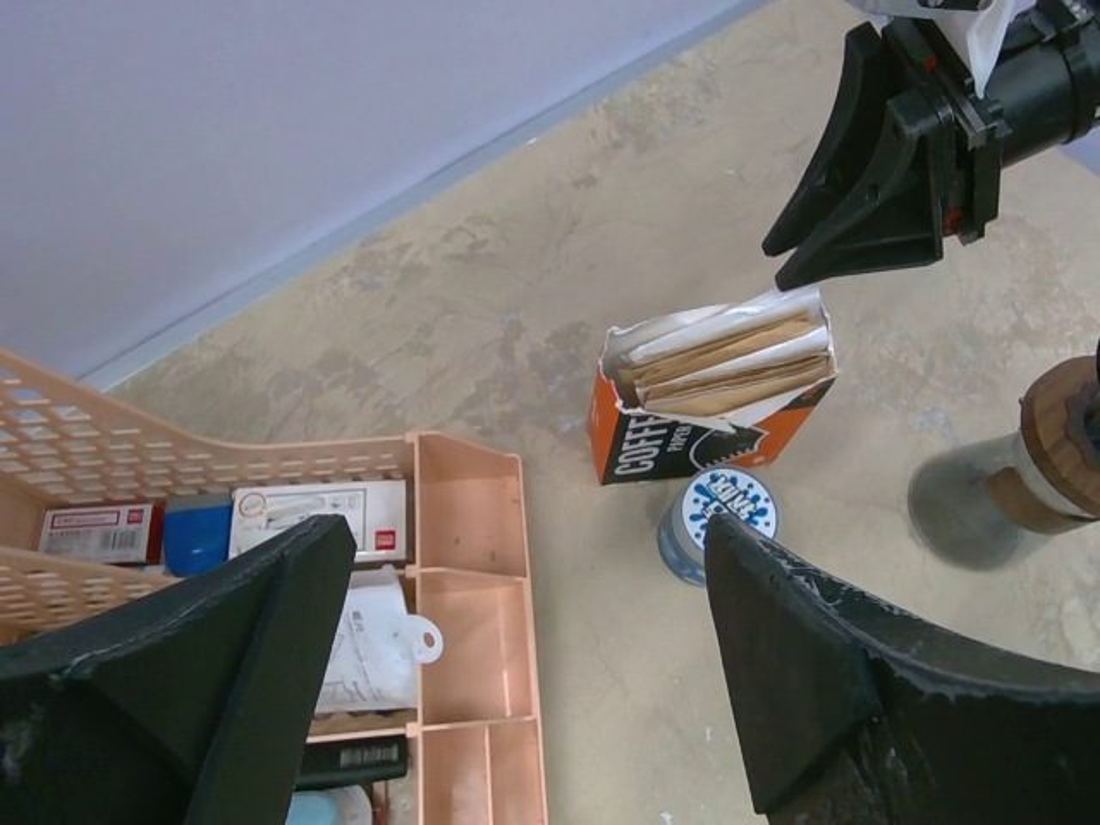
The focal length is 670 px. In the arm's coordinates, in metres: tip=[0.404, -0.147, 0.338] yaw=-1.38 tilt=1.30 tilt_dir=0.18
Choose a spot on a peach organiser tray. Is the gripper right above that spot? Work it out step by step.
Peach organiser tray: at (78, 446)
Going straight down, the gripper lands at: (527, 672)
Error right in the picture ~ -0.249 m
Error up in the picture ~ 0.108 m
Picture right, in the arm's axes = (cos(yaw), sin(yaw)) = (cos(-1.38), sin(-1.38)) = (0.190, -0.982)
Picture up, in the arm's axes = (-sin(yaw), cos(yaw)) = (0.982, 0.190)
Move = error right * picture right + error up * picture up = -0.249 * (0.190, -0.982) + 0.108 * (0.982, 0.190) = (0.059, 0.265) m
New position = tip + move = (0.404, -0.147) + (0.059, 0.265) = (0.463, 0.118) m
Length of the move = sqrt(0.059**2 + 0.265**2) = 0.271 m
Lined up (within 0.02 m)? 0.271 >= 0.02, so no
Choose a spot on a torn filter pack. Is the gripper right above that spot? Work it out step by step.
Torn filter pack: at (712, 385)
Going straight down, the gripper lands at: (527, 672)
Error right in the picture ~ 0.106 m
Error up in the picture ~ 0.151 m
Picture right, in the arm's axes = (cos(yaw), sin(yaw)) = (cos(-1.38), sin(-1.38)) = (0.190, -0.982)
Picture up, in the arm's axes = (-sin(yaw), cos(yaw)) = (0.982, 0.190)
Move = error right * picture right + error up * picture up = 0.106 * (0.190, -0.982) + 0.151 * (0.982, 0.190) = (0.168, -0.075) m
New position = tip + move = (0.404, -0.147) + (0.168, -0.075) = (0.572, -0.222) m
Length of the move = sqrt(0.168**2 + (-0.075)**2) = 0.184 m
Lined up (within 0.02 m)? 0.184 >= 0.02, so no
